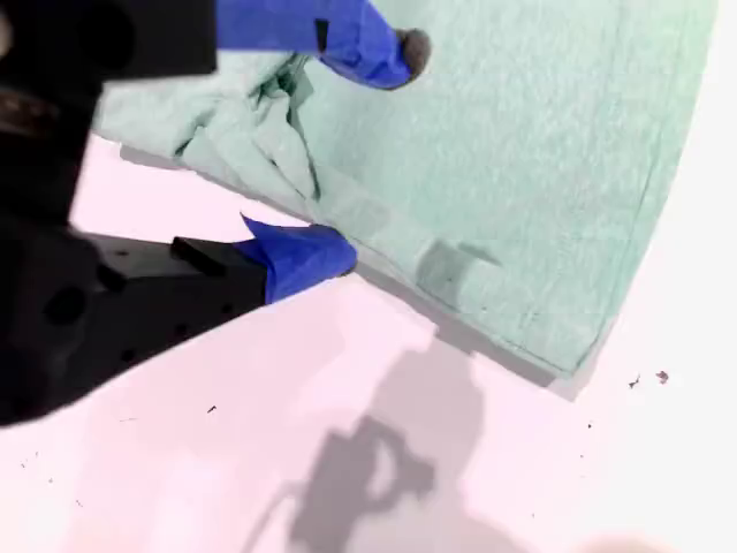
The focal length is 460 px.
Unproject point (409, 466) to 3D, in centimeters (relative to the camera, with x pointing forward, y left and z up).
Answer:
(13.6, -1.1, -5.5)

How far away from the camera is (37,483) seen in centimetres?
24.0

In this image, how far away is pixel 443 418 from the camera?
0.435 feet

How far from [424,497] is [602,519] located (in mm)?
48

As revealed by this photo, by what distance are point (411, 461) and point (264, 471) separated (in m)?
0.06

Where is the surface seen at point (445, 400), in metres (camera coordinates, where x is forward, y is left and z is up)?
(0.133, -0.021, -0.035)

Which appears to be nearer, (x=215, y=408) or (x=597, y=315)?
(x=597, y=315)

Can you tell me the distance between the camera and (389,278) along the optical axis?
0.488 feet

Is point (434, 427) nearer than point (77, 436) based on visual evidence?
Yes

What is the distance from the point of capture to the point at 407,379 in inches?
5.54

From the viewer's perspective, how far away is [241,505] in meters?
0.17

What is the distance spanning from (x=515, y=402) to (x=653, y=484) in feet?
0.12

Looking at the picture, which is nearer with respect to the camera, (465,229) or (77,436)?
(465,229)

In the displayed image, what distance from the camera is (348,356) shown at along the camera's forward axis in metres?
0.15

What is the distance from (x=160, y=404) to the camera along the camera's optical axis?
0.673 feet

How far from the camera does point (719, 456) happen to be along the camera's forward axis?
0.320ft

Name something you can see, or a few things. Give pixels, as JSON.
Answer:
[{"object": "tshirt", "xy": [518, 150]}]
